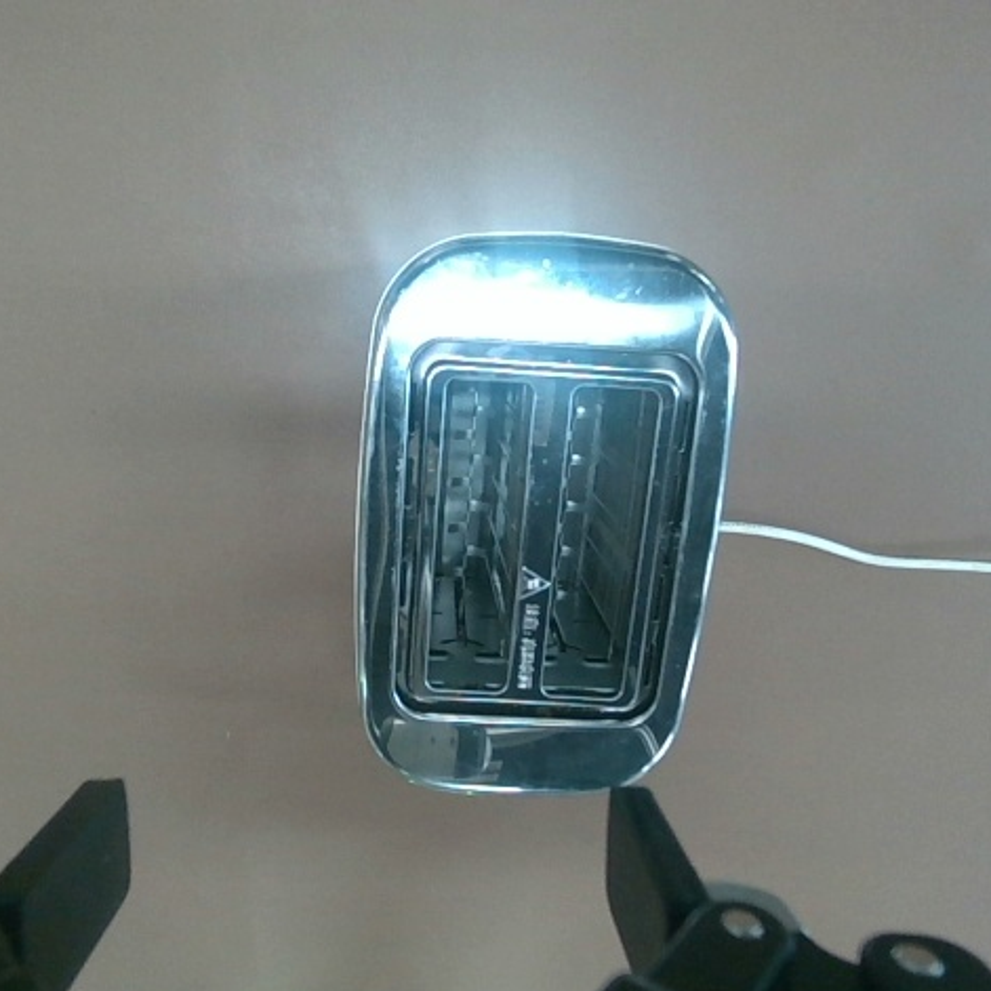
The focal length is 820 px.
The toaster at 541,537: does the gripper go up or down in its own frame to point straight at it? Up
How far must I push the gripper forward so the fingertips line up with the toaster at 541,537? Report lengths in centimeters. 18.7 centimeters
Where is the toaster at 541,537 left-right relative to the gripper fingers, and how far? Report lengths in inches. Right: 2.4 inches
